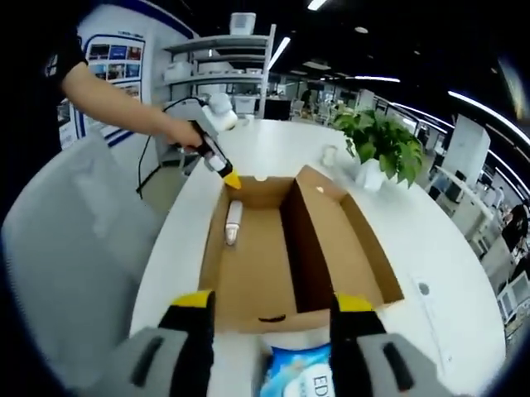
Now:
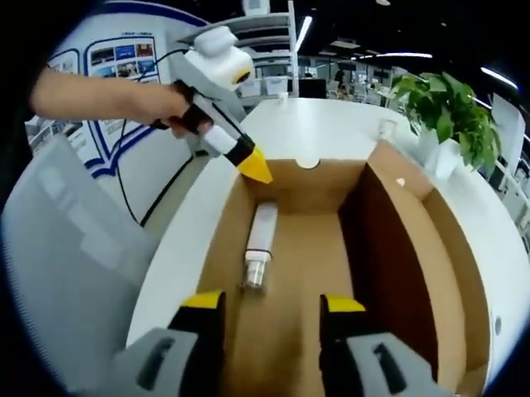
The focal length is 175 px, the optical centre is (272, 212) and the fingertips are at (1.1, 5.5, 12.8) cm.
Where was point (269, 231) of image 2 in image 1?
[238, 214]
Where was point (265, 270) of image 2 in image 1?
[236, 234]
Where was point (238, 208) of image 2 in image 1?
[222, 202]
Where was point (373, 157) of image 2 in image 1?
[299, 175]
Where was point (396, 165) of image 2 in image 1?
[316, 179]
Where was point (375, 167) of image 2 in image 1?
[300, 181]
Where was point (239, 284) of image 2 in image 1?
[222, 242]
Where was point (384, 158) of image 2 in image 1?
[307, 176]
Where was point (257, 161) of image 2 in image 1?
[234, 176]
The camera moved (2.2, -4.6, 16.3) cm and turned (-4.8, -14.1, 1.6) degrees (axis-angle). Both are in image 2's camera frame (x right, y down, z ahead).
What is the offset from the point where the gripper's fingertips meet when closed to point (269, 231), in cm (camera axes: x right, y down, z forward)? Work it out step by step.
In image 1: (238, 214)
Lens distortion: small
Corrected for the turn = (238, 214) rotated by (4.8, 14.1, -1.6) degrees = (281, 200)
Disparity in y = 200 − 231 = -31 px
Pixels from centre = 200 − 212 = -12 px
Depth = (focal length × move down − pixels from centre × move ahead) / disparity = (175 × (-4.6) − (-12) × 16.3) / (-31) = (-805 − (-195.6)) / (-31) = -609.4 / (-31) = 19.7 cm
Right of the camera = (x − centre x) × depth / focal length = (269 − 272) × 19.7 / 175 = -0.3 cm
Down from the camera = (y − centre y) × depth / focal length = (231 − 212) × 19.7 / 175 = 2.1 cm
From the fingertips = (right, down, depth) − fingertips = (-0.3, 2.1, 19.7) − (1.1, 5.5, 12.8) = (-1.4, -3.4, 6.9) cm
Would the fingertips close on that exact spot? no
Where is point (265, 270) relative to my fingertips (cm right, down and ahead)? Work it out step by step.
In image 1: (236, 234)
Lens distortion: small
Corrected for the turn = (236, 234) rotated by (4.8, 14.1, -1.6) degrees = (280, 219)
Disparity in y = 219 − 270 = -51 px
Pixels from centre = 219 − 212 = 7 px
Depth = (focal length × move down − pixels from centre × move ahead) / disparity = (175 × (-4.6) − 7 × 16.3) / (-51) = (-805 − 114.1) / (-51) = -919.1 / (-51) = 18.0 cm
Right of the camera ≈ -0.8 cm
Down from the camera ≈ 6.1 cm
From the fingertips = (right, down, depth) − fingertips = (-0.8, 6.1, 18.0) − (1.1, 5.5, 12.8) = (-1.9, 0.6, 5.2) cm
Would the fingertips close on that exact spot? no
